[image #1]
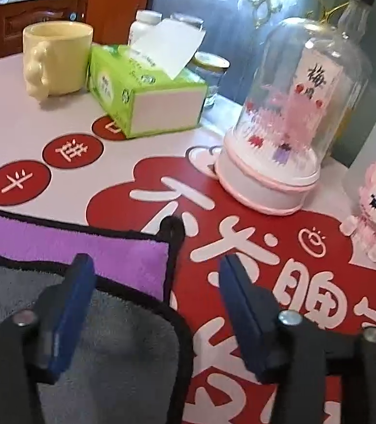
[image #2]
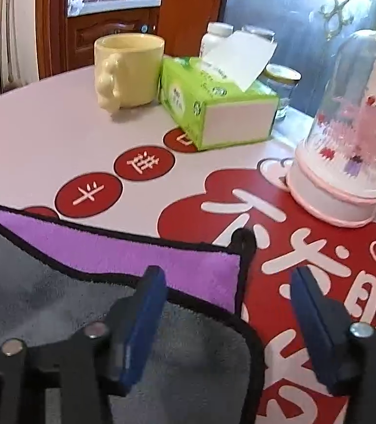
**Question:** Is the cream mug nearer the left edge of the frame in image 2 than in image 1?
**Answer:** No

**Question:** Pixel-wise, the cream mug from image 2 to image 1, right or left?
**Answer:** Left

